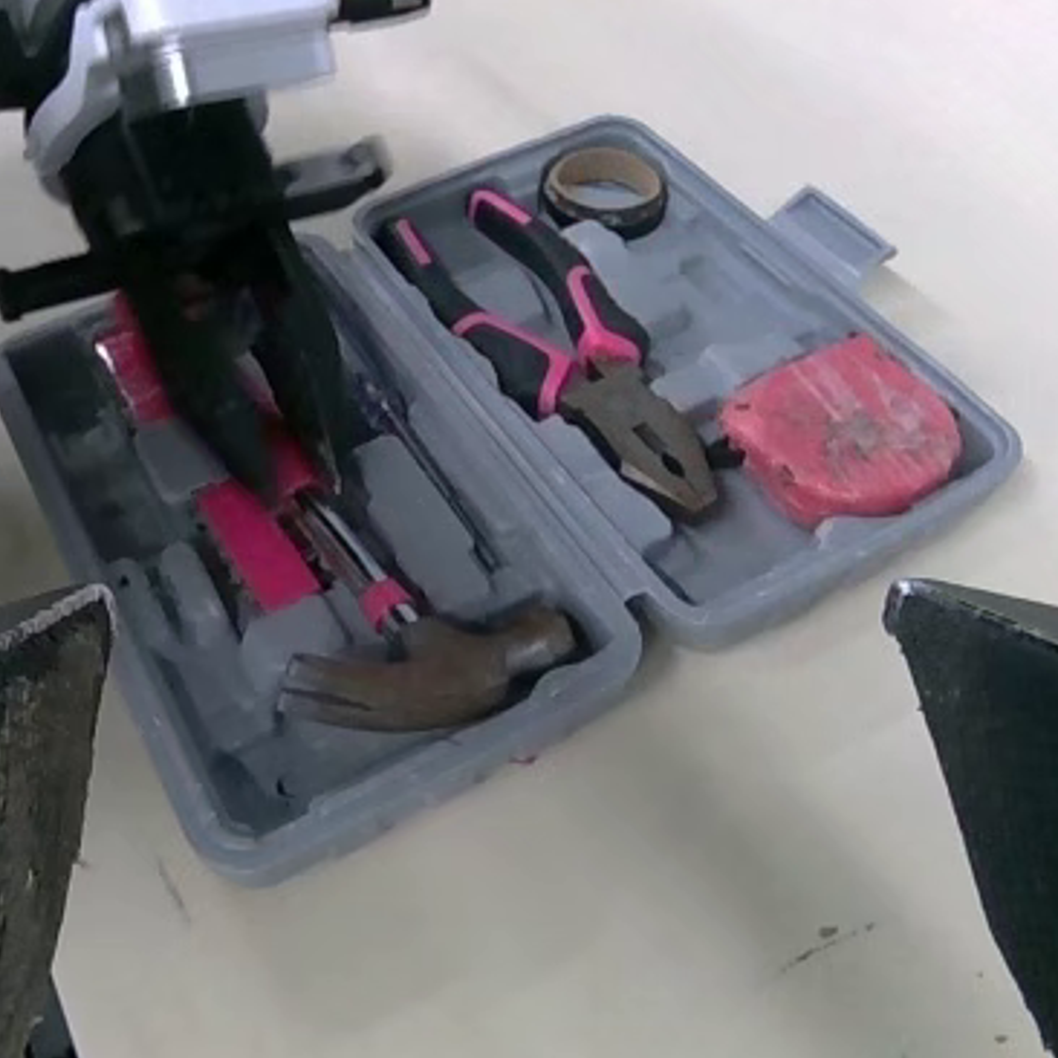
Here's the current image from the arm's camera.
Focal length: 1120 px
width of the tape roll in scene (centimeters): 4.2
